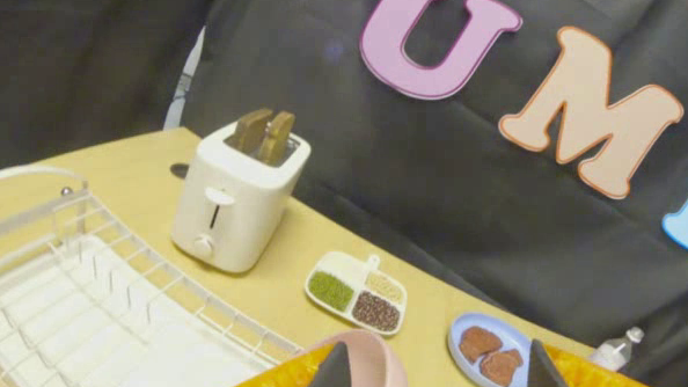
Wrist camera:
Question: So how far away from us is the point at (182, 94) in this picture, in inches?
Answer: Around 37.2 inches.

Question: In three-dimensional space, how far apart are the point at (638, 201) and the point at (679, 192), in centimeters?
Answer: Around 11.3 centimeters.

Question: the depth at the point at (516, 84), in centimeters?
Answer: Around 68.9 centimeters.

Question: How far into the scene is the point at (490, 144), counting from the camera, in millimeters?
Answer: Around 739 millimeters.

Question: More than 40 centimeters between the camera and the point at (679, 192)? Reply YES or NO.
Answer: YES.

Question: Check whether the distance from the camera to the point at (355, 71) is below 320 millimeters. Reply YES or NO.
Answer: NO.

